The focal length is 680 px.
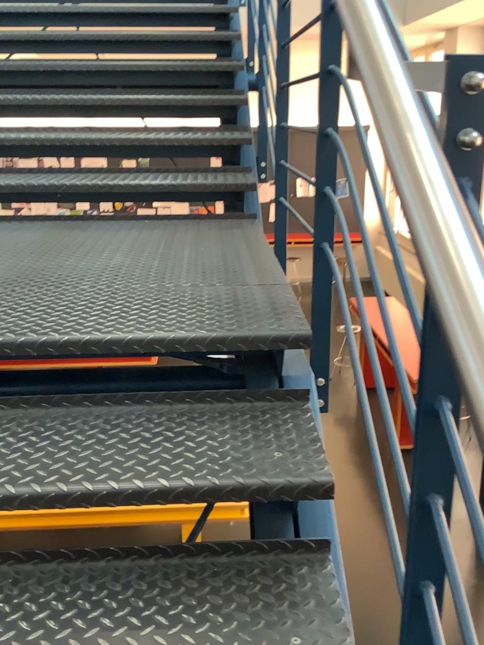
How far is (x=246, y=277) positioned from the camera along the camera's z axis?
6.24 ft

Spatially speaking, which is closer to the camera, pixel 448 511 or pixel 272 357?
pixel 448 511

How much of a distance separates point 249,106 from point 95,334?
7.21 ft

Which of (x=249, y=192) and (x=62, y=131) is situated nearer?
(x=249, y=192)

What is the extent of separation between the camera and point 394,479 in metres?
1.11

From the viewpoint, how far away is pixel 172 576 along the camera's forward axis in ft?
3.97

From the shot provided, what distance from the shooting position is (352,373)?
1382 millimetres

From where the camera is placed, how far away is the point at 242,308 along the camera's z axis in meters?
1.61

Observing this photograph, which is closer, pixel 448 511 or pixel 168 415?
pixel 448 511

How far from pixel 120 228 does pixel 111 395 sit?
4.13 feet

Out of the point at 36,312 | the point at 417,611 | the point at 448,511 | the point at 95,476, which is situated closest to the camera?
the point at 448,511

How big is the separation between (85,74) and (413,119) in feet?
11.1

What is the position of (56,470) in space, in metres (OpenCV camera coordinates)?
(-0.33, 0.26, 1.23)

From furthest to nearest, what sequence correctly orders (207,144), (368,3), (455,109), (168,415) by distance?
(207,144), (168,415), (455,109), (368,3)

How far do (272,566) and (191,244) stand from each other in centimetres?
132

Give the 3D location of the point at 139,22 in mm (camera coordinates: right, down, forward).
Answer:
(-606, -1784, 4041)

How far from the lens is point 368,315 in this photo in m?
1.22

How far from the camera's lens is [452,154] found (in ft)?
2.58

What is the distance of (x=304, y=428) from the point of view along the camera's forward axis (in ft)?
4.52

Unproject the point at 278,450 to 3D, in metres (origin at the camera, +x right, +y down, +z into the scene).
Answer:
(0.07, 0.24, 1.29)

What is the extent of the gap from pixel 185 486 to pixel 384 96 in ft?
2.63

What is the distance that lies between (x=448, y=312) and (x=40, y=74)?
360 centimetres

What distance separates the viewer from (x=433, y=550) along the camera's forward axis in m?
0.92
